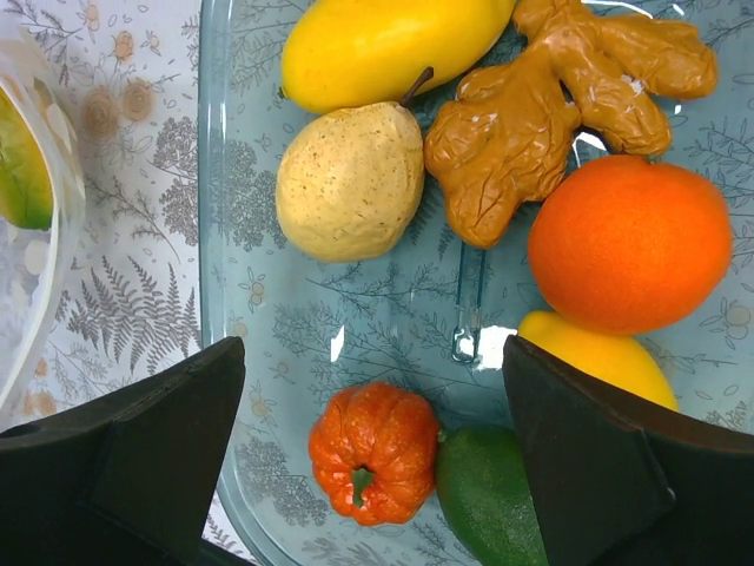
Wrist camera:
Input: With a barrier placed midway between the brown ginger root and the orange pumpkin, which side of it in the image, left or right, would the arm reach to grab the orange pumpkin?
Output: left
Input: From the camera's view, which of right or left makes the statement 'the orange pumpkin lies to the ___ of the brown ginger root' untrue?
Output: right
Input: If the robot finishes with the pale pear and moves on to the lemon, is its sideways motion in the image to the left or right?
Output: right
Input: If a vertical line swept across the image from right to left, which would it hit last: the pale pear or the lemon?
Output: the pale pear
